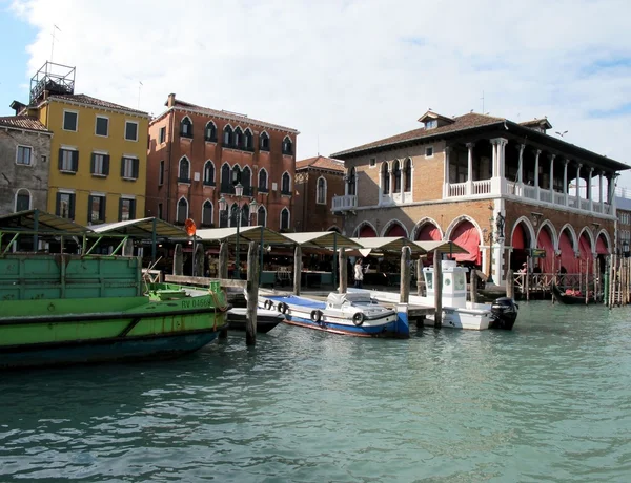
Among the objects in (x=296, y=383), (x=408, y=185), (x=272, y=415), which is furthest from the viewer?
(x=408, y=185)

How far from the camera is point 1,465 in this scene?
18.9 ft

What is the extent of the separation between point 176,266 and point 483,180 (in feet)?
58.2

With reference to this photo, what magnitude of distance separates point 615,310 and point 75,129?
25.0m

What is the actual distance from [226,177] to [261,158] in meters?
2.45

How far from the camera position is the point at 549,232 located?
3056 cm

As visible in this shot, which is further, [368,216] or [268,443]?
[368,216]

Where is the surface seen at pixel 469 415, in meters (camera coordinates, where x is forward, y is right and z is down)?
(7.99, 2.04, 2.31)

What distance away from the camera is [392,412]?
799 centimetres

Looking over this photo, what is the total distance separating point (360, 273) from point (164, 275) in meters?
8.86

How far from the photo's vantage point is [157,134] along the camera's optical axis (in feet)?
109

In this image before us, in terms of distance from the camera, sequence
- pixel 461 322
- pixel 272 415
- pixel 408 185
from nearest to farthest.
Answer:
1. pixel 272 415
2. pixel 461 322
3. pixel 408 185

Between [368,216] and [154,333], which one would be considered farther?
[368,216]

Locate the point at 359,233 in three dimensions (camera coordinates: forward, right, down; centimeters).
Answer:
(3444, 249, -45)

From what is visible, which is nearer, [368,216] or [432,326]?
[432,326]

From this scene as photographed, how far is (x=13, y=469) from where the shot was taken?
18.6 feet

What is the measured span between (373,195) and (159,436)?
2765 centimetres

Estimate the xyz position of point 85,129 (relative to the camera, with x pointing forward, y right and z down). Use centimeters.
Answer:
(2856, -1089, -531)

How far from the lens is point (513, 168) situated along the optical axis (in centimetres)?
3297

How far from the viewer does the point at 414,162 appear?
1230 inches

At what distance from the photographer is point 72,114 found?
2819 cm

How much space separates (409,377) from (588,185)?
28.5 meters

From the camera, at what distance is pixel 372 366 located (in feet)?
36.5
